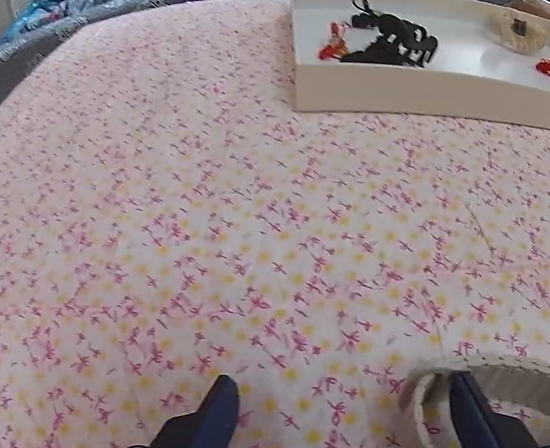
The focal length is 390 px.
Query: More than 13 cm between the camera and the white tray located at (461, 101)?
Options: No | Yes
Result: Yes
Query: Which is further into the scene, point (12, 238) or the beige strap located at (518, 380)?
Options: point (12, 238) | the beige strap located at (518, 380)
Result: point (12, 238)
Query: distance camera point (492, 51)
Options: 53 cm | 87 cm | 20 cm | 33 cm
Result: 33 cm
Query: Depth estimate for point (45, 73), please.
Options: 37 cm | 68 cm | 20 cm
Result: 37 cm
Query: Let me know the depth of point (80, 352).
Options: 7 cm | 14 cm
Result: 14 cm
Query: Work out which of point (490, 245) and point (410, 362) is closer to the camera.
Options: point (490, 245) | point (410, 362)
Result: point (410, 362)
